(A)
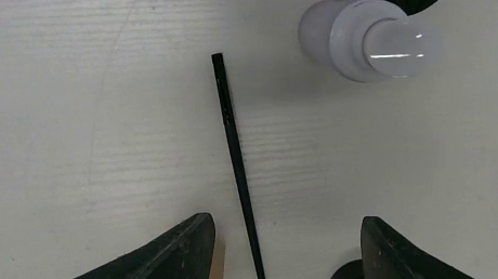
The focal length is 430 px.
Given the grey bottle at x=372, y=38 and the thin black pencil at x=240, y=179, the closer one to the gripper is the grey bottle.
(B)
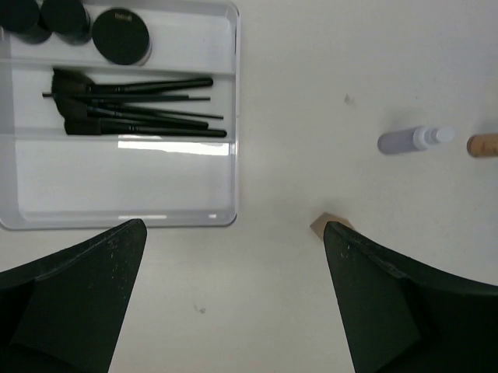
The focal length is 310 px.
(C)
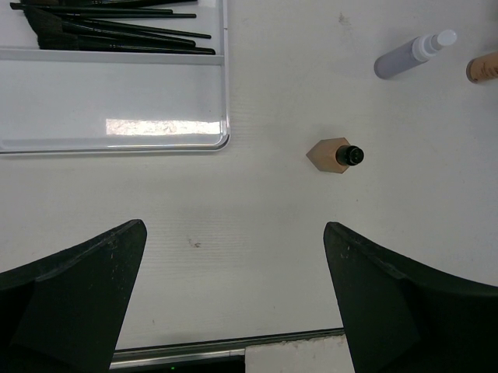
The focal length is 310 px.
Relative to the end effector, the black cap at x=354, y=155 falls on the right.
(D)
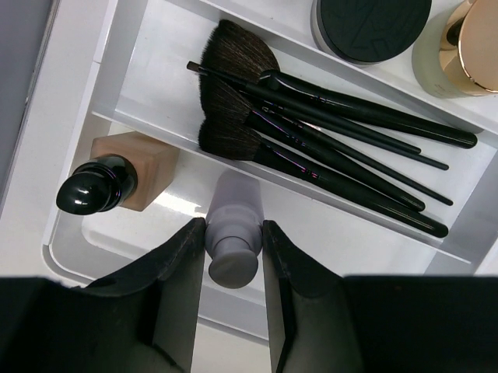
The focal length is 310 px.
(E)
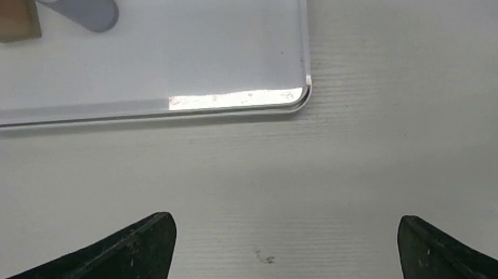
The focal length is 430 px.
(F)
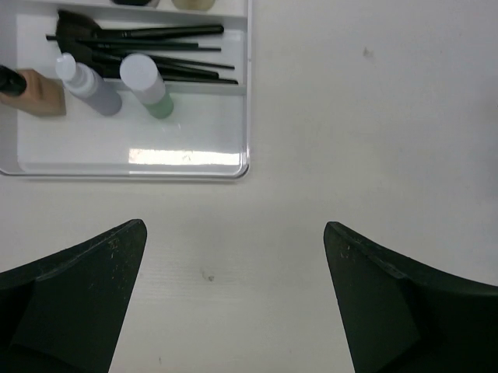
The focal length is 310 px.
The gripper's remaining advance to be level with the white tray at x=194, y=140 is 19.8 cm.
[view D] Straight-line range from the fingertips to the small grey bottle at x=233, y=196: 1.5 cm.
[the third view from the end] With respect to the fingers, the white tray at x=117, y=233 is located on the left.
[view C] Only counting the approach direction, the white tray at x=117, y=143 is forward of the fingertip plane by 19.2 cm.
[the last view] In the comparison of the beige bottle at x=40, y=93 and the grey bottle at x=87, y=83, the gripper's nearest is the grey bottle.
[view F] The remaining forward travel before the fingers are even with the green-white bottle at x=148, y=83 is 14.3 cm.
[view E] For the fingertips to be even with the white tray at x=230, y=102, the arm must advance 18.1 cm.
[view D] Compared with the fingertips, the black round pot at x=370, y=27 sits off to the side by 7.5 cm right.
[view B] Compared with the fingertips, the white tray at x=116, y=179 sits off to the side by 15.8 cm left.
